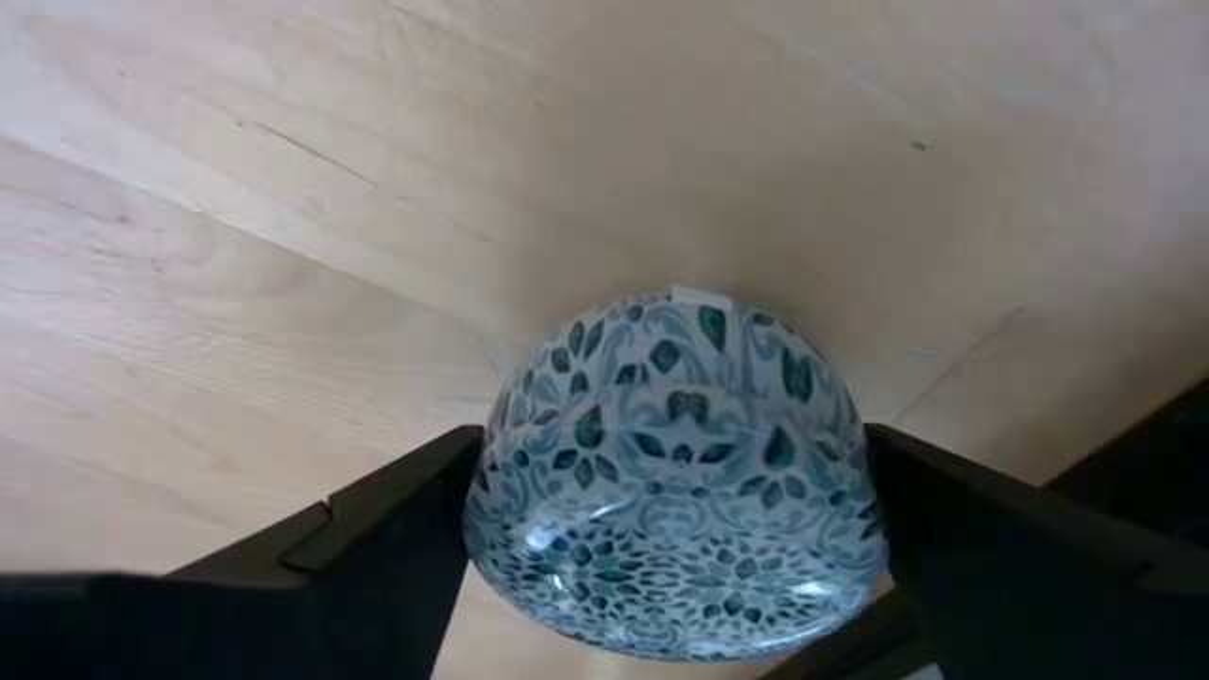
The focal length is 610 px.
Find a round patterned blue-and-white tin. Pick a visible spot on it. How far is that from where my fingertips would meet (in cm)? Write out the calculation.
Where the fingertips would meet: pixel (667, 446), depth ≈ 10.9 cm
Round patterned blue-and-white tin: pixel (673, 522), depth ≈ 8.1 cm
Ahead = object depth − fingertip depth = 8.1 − 10.9 = -2.8 cm
Right of the fingertips ≈ -0.2 cm
Down from the fingertips ≈ 0.5 cm
Distance = √(ahead² + right² + down²) = √((-2.8)² + (-0.2)² + 0.5²) = 2.9 cm
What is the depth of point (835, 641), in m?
0.175
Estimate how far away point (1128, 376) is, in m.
0.108
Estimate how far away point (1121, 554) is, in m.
0.061
